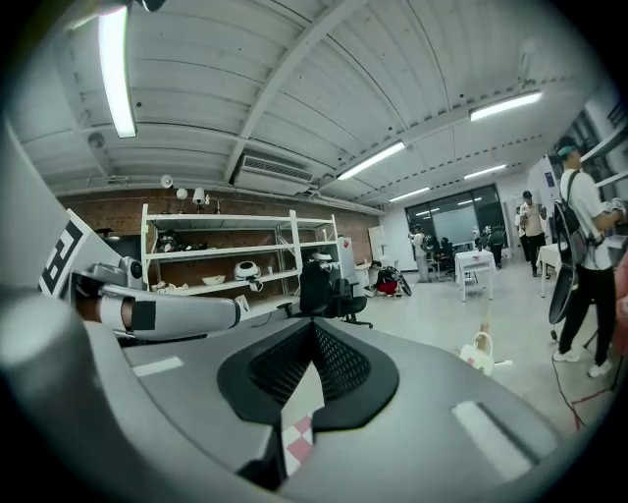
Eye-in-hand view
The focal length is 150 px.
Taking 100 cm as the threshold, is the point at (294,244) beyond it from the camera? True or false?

True.

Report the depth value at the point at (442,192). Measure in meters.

Roughly 4.027 m.

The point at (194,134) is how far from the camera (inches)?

Roughly 49.5 in.

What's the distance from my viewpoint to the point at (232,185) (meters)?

Roughly 2.139 m.

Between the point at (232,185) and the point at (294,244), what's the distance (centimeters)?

Roughly 143.1 cm.

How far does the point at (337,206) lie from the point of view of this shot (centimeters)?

Roughly 397.8 cm.

